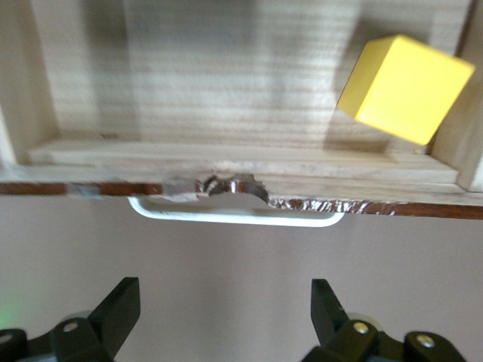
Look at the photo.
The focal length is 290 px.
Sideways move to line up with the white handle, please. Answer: Left by 0.061 metres.
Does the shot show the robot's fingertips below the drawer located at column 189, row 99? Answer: Yes.
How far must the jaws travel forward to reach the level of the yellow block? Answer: 0.013 metres.
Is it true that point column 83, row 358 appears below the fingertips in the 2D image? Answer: Yes.
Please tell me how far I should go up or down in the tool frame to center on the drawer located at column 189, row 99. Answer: Up by 0.122 metres.
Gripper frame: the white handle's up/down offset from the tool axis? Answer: Up by 0.014 metres.
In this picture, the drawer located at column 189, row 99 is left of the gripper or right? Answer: Left.
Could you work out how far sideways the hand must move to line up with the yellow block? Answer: Right by 0.103 metres.
